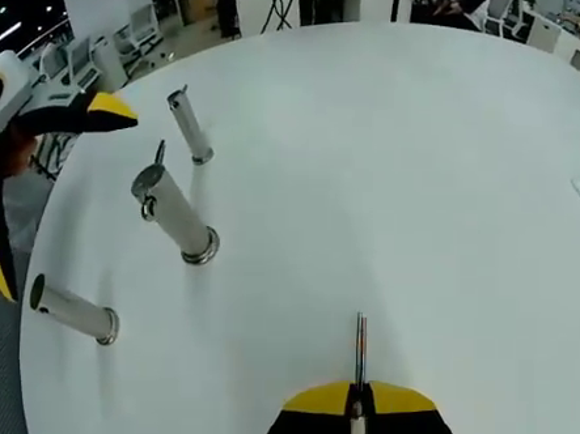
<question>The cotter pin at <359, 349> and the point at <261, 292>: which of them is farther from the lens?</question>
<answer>The point at <261, 292>.</answer>
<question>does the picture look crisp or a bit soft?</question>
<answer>a bit soft</answer>
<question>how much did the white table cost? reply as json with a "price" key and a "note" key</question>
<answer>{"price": null, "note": "can't tell the price from a photo"}</answer>
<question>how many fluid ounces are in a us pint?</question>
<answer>there are 16 fluid ounces in a us pint.</answer>
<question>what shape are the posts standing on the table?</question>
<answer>they're cylinders.</answer>
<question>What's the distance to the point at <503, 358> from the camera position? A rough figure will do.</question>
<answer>~0.10 m.</answer>
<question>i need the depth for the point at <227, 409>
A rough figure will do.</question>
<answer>~0.11 m.</answer>
